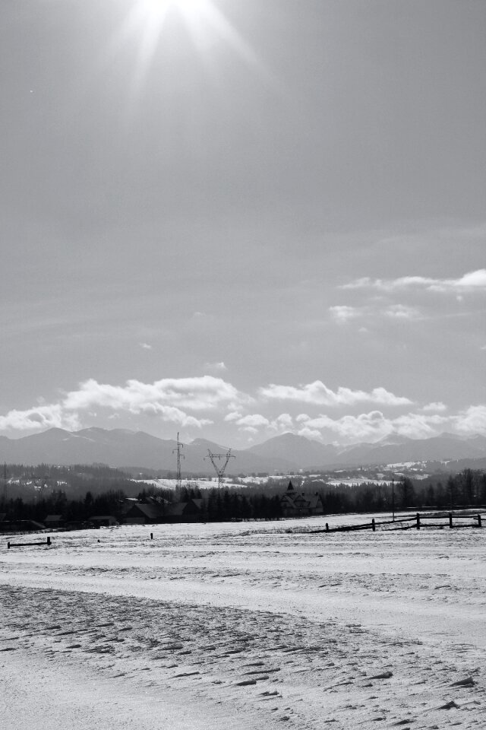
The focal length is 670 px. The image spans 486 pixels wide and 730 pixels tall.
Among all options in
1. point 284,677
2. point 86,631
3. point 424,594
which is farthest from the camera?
point 424,594

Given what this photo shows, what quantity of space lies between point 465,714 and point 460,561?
19.9 m

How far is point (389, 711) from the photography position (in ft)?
27.4

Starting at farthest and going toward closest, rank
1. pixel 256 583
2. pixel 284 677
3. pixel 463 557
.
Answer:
pixel 463 557
pixel 256 583
pixel 284 677

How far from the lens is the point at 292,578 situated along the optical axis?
23.8 m

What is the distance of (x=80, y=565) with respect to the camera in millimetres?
35844

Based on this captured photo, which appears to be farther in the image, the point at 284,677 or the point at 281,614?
the point at 281,614

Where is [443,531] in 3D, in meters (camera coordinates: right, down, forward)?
(14.74, 12.28, 49.44)

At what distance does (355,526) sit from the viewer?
61.6 metres

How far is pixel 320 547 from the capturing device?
4022 centimetres

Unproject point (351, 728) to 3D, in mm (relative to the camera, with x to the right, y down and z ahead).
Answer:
(1278, 4281, 7922)

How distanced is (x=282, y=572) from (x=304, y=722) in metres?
18.2

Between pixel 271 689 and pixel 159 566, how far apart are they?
23466mm

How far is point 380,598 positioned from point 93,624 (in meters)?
7.51

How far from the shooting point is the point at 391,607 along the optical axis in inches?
647

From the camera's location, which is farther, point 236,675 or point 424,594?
point 424,594

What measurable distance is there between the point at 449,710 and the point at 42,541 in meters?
70.1

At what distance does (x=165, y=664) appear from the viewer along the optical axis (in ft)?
37.1

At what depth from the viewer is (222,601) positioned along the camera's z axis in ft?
62.0

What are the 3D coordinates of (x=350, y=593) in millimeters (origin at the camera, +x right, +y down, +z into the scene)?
(3091, 6563, 19297)

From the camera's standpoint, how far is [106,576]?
92.7ft

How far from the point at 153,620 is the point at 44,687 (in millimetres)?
5540

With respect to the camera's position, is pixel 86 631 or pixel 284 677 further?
pixel 86 631
